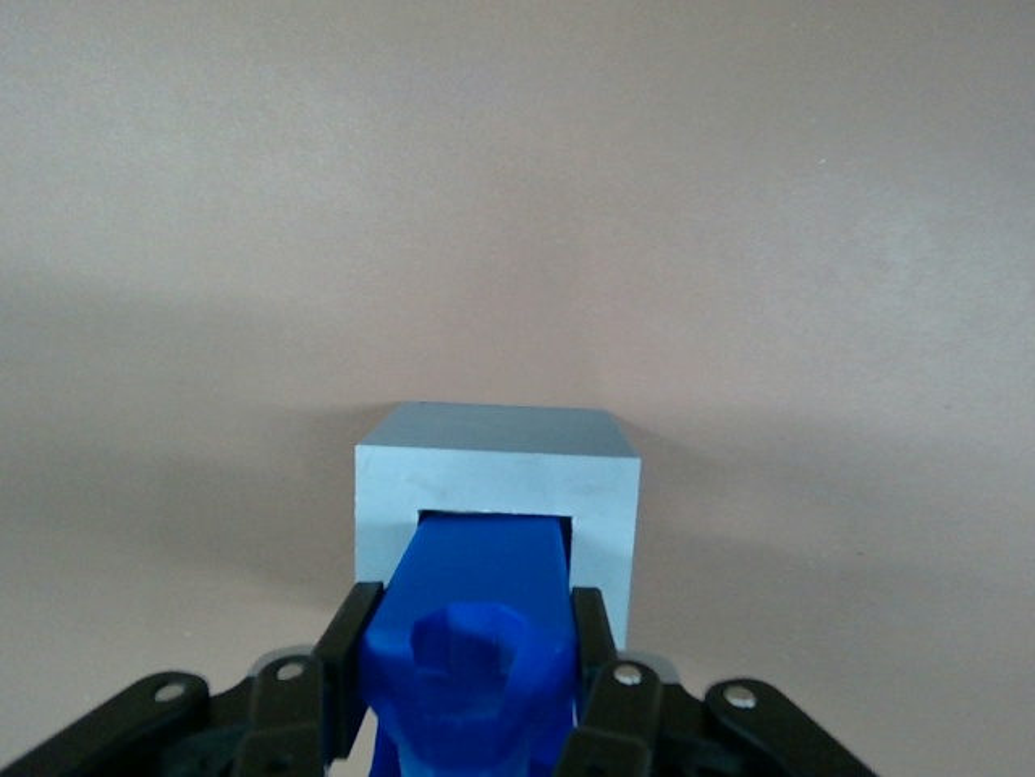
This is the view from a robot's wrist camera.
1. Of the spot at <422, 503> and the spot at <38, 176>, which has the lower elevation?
spot at <38, 176>
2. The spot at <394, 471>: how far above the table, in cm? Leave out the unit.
8
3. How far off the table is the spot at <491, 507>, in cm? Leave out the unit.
8
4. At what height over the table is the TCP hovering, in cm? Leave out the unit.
12
